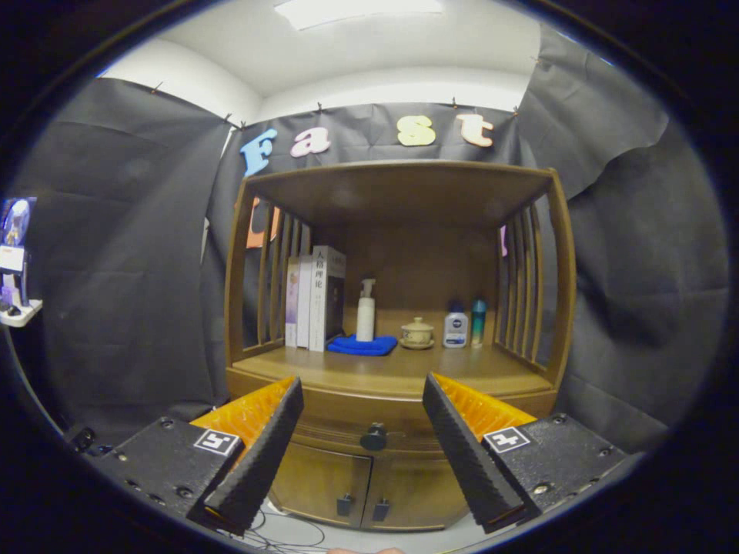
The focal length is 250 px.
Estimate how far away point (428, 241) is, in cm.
64.5
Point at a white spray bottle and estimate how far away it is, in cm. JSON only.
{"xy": [367, 302], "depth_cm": 62.0}
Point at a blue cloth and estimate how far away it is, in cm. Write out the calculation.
Location: (343, 345)
Opposite edges: (329, 344), (395, 346)
Apparent span = √((395 − 329)² + (346 − 344)²) = 66 px
True span ≈ 14.9 cm
Depth = focal length × true span / apparent span = 250 × 14.9 / 66 = 56.4 cm
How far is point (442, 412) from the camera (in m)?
0.111
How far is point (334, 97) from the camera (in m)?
1.266
